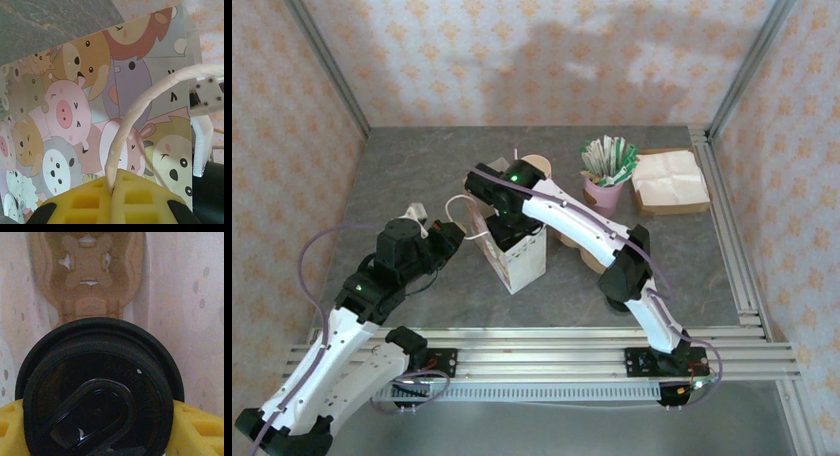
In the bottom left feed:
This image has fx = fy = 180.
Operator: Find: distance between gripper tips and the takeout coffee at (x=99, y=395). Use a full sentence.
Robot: The gap from the gripper tips to the takeout coffee at (x=99, y=395) is around 0.8 in.
